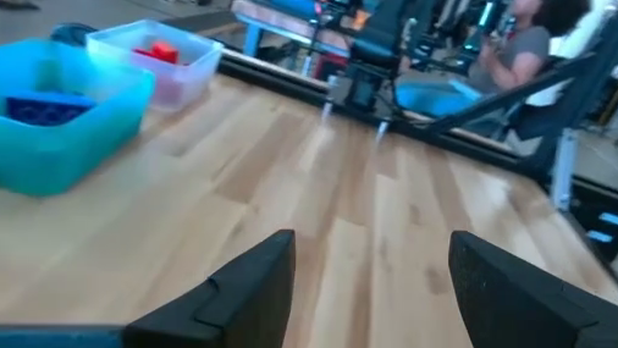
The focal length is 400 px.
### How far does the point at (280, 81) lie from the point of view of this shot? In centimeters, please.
It's 75.4 centimeters away.

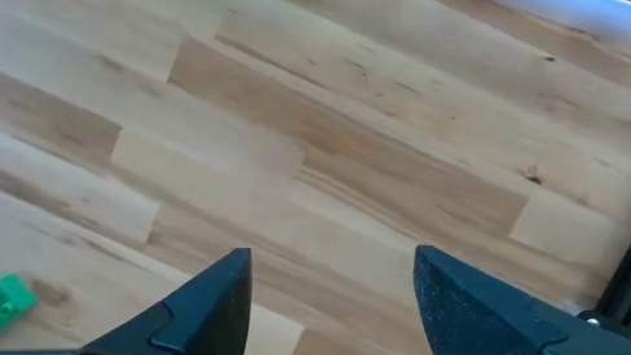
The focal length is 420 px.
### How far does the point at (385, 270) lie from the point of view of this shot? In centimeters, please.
It's 33.2 centimeters away.

